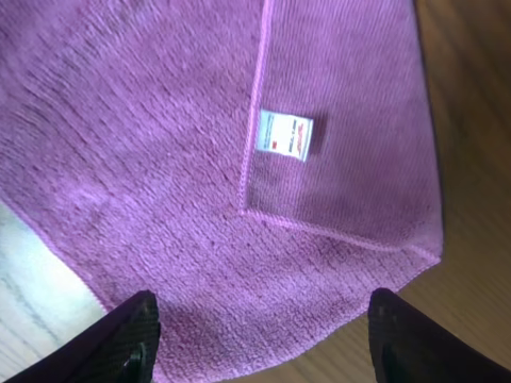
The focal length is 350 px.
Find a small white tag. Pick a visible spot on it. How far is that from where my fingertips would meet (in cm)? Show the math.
Where the fingertips would meet: pixel (258, 316), depth ≈ 9.5 cm
Small white tag: pixel (284, 132), depth ≈ 18.9 cm
Ahead = object depth − fingertip depth = 18.9 − 9.5 = 9.4 cm
Right of the fingertips ≈ 1.4 cm
Down from the fingertips ≈ -6.6 cm
Distance = √(ahead² + right² + down²) = √(9.4² + 1.4² + (-6.6)²) = 11.6 cm
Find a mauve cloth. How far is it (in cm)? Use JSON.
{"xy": [93, 94], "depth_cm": 18.5}
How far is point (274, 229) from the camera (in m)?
0.200
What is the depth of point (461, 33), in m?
0.183
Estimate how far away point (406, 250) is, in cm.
20.3
